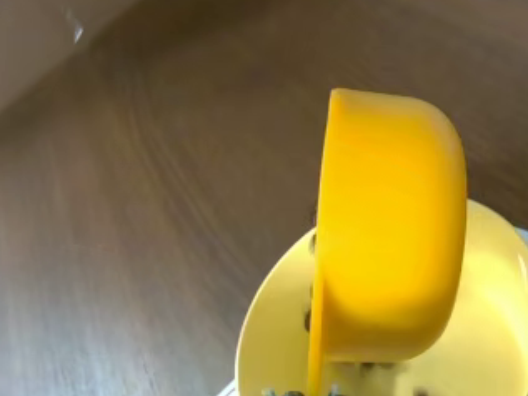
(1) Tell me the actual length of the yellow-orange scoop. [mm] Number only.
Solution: 56
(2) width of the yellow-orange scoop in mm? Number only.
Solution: 29
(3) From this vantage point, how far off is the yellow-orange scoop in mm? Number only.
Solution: 104
